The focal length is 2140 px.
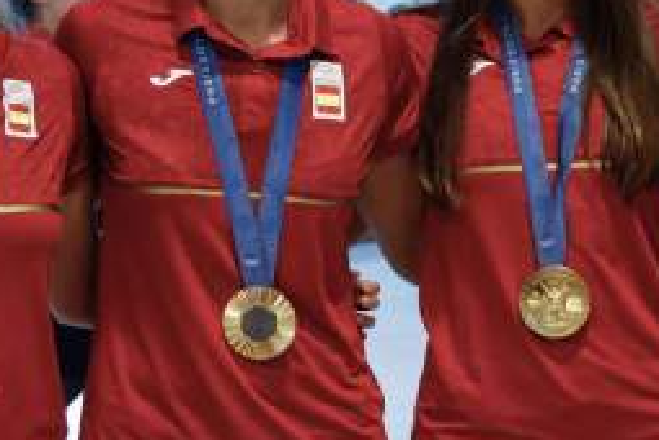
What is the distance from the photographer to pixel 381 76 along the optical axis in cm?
304

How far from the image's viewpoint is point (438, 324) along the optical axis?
306cm

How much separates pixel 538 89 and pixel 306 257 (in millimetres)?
449

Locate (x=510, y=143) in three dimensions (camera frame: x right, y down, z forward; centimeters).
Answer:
(26, -11, 302)

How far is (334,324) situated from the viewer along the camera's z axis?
292 cm

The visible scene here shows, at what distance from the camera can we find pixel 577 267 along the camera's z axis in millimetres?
2993

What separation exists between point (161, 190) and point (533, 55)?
1.98ft

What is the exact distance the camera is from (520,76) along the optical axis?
3059 millimetres

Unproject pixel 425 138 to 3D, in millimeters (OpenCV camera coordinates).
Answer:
(137, -117, 3059)

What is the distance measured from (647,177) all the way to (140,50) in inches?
28.9

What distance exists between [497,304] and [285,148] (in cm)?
38

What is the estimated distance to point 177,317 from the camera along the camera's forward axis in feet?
9.35

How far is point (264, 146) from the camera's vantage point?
114 inches

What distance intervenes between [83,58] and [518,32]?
634mm

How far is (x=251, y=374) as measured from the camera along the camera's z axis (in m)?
2.84

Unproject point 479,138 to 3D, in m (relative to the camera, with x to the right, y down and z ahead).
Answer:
(0.21, -0.12, 3.03)

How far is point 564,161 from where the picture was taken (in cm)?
300

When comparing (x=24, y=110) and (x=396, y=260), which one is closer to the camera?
(x=24, y=110)

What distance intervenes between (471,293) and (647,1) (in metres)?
0.55
